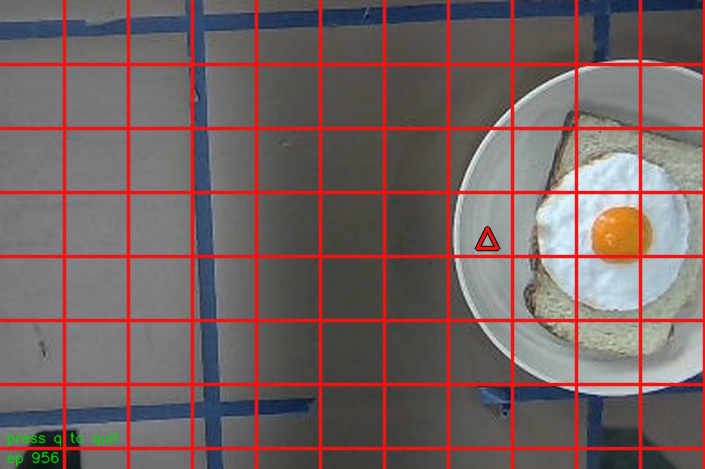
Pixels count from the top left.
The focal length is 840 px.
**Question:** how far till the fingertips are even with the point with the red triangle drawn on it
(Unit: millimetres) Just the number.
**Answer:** 345

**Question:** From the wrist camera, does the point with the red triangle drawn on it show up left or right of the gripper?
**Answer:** right

